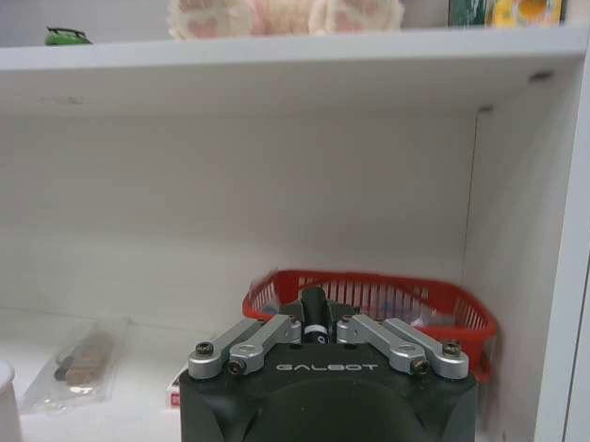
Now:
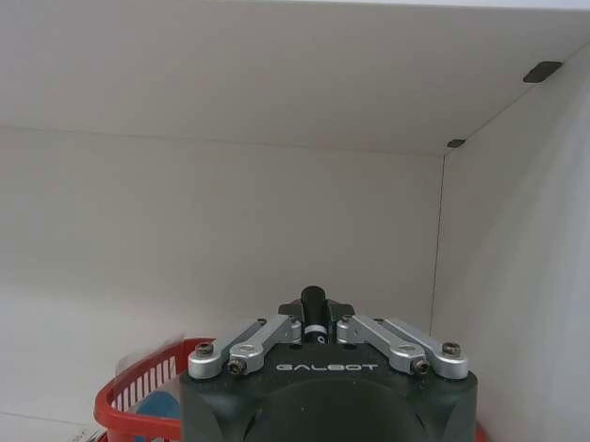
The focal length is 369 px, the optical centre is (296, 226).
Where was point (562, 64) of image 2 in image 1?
[551, 73]
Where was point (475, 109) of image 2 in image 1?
[496, 93]
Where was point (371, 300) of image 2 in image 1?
[417, 234]
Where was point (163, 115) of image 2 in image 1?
[254, 105]
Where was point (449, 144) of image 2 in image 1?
[480, 110]
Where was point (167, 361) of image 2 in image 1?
[270, 285]
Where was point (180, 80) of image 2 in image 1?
[277, 90]
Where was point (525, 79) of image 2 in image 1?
[528, 80]
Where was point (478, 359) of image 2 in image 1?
[495, 273]
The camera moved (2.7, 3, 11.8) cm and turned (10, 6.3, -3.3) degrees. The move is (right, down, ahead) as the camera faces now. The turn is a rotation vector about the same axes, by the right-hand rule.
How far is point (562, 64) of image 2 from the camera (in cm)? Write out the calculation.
Match in image 1: (551, 73)
Lens distortion: small
Without the rotation = (551, 73) rotated by (-10, -6.3, 3.3) degrees = (490, 163)
Parallax in y = 163 - 64 = 99 px
Pixels from centre = 163 - 226 = -63 px
Depth = (focal length * move down - pixels from centre * move ahead) / parallax = (369 * 3 - (-63) * 11.8) / 99 = (1107 - (-743.4)) / 99 = 1850.4 / 99 = 18.7 cm
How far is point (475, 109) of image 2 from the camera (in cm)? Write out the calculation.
Match in image 1: (496, 93)
Lens distortion: small
Without the rotation = (496, 93) rotated by (-10, -6.3, 3.3) degrees = (444, 176)
Parallax in y = 176 - 109 = 67 px
Pixels from centre = 176 - 226 = -50 px
Depth = (focal length * move down - pixels from centre * move ahead) / parallax = (369 * 3 - (-50) * 11.8) / 67 = (1107 - (-590)) / 67 = 1697 / 67 = 25.3 cm
